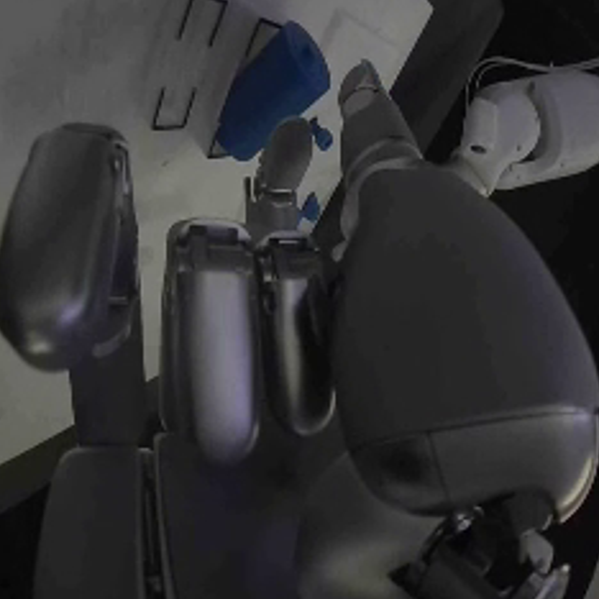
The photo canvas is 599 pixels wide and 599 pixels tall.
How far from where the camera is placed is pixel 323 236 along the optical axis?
0.472m

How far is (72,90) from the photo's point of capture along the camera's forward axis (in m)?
0.111

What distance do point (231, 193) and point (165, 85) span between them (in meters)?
0.110

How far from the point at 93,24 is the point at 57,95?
27 mm

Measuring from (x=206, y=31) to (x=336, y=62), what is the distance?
11.9 centimetres

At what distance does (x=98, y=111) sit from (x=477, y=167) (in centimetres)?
36.2

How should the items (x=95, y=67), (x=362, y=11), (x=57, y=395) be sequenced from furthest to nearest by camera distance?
(x=57, y=395) > (x=362, y=11) > (x=95, y=67)

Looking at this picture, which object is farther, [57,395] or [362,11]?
[57,395]

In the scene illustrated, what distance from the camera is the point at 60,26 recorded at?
0.294ft

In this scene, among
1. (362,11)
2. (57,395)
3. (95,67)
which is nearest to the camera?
(95,67)

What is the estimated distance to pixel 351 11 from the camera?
19.7cm

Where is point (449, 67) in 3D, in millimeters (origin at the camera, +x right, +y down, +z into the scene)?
(223, -267, 426)

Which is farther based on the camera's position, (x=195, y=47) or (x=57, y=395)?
(x=57, y=395)

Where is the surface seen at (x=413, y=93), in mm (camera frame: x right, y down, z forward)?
(144, -204, 383)

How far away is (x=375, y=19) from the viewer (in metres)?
0.219

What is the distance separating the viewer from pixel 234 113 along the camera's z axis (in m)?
0.159

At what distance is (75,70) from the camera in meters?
0.106

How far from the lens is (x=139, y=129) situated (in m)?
0.149

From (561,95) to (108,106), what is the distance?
1.499 feet

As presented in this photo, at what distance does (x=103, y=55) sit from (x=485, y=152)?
364 millimetres

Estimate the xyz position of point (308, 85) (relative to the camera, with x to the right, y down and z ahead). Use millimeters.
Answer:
(3, -74, 138)

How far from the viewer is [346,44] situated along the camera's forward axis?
211mm
